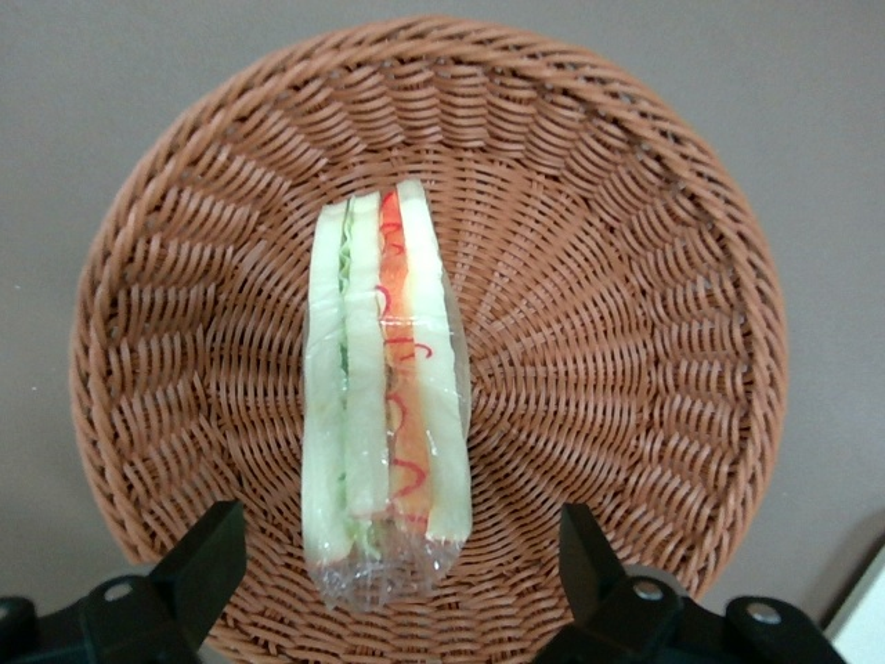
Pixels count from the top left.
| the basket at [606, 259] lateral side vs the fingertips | right |
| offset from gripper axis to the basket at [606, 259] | right: 8.9cm; up: 7.4cm |
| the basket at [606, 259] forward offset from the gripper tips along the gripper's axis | 10.4cm |
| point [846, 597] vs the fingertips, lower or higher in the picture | lower |
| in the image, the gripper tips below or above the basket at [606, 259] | below |
